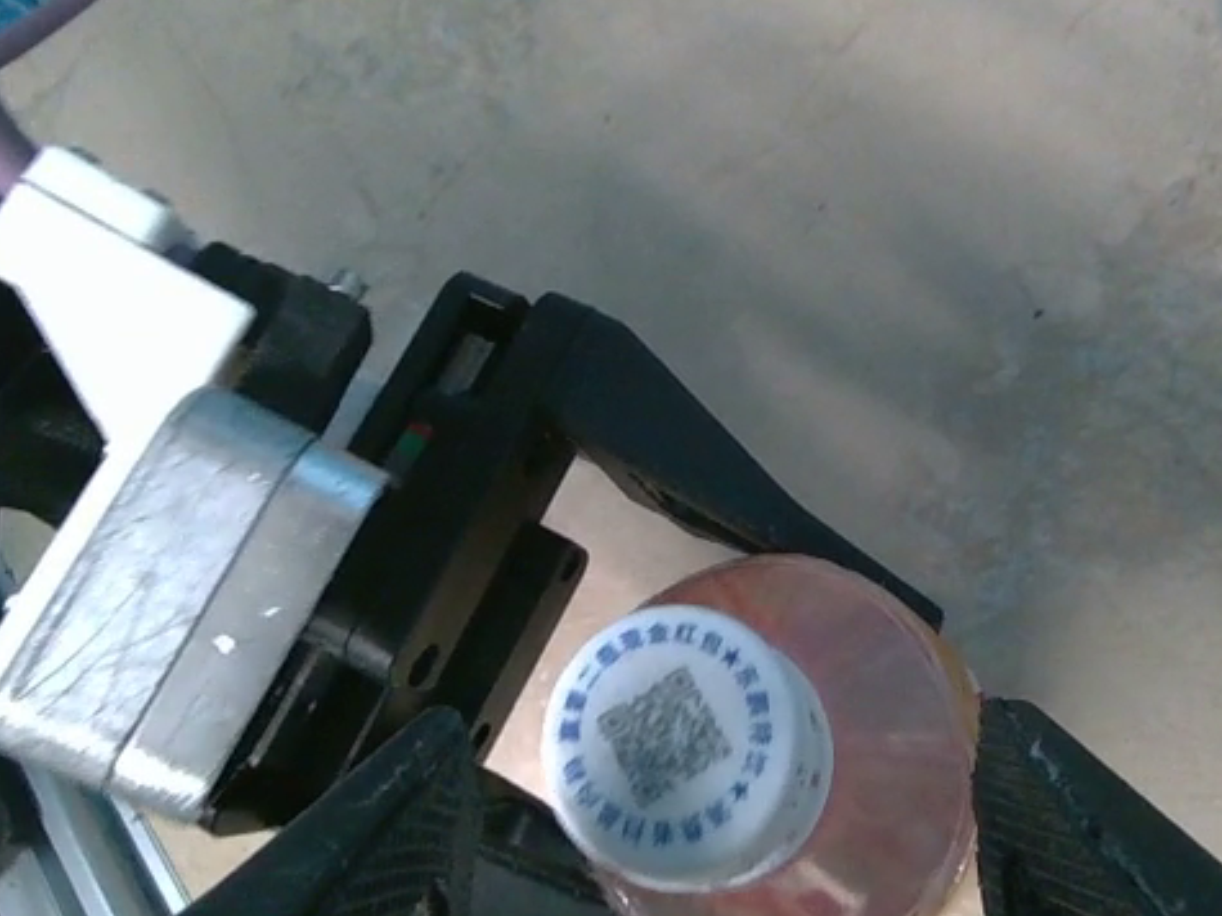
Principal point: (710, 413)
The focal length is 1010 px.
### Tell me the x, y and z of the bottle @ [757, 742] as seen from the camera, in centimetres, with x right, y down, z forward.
(0.5, 3.5, 10.7)

